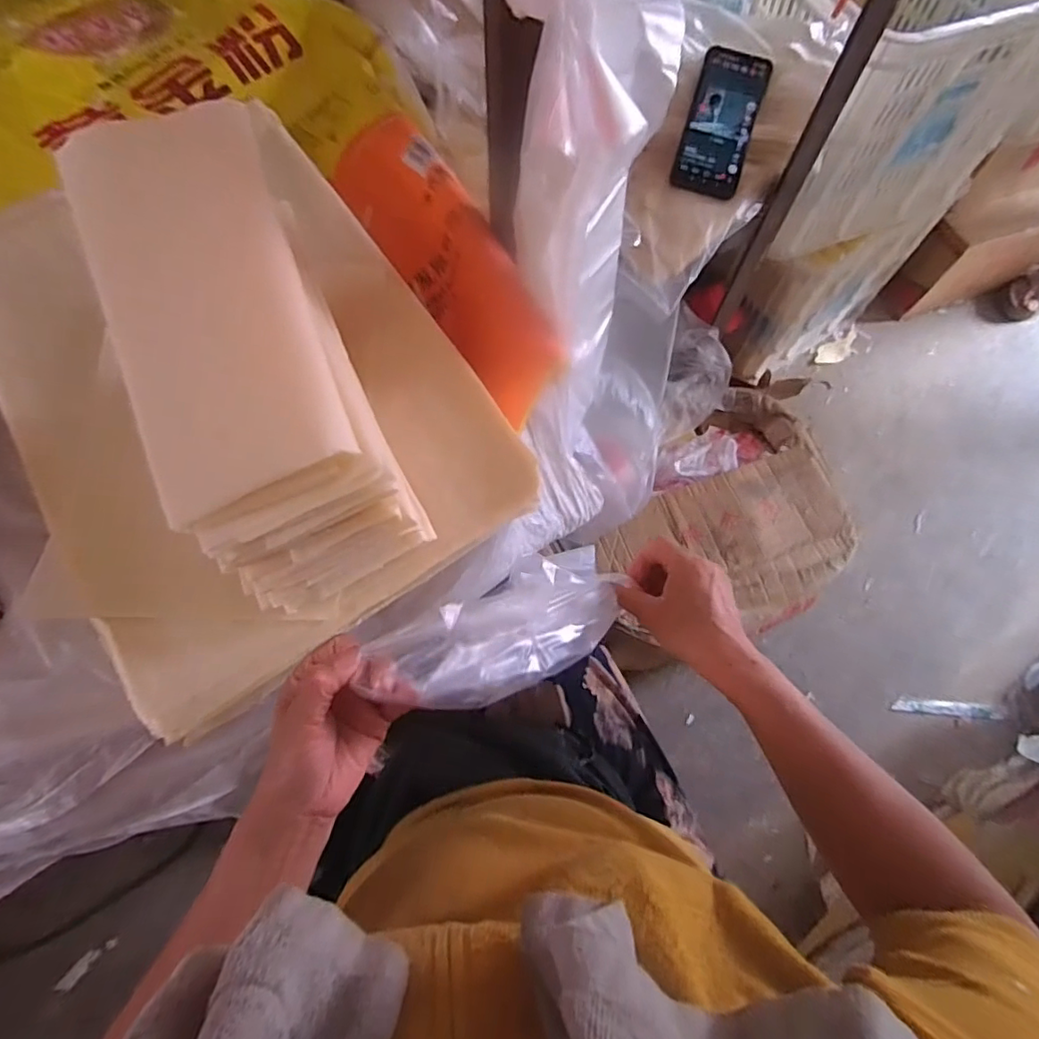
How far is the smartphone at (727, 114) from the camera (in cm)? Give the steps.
Opposite edges: (742, 52), (698, 195)
Real size across the line of sight: about 16.9 cm
Size in the image = sqrt((742 - 698)^2 + (195 - 52)^2) = 150 px
Focal length: about 570 px
Depth = focal length * real size / size in the image = 570 * 16.9 / 150 = 64.2 cm
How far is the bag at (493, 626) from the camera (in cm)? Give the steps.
Opposite edges: (379, 701), (614, 575)
Real size across the line of sight: about 18.8 cm
Size in the image = sqrt((614 - 379)^2 + (701 - 575)^2) = 267 px
Depth = focal length * real size / size in the image = 570 * 18.8 / 267 = 40.1 cm
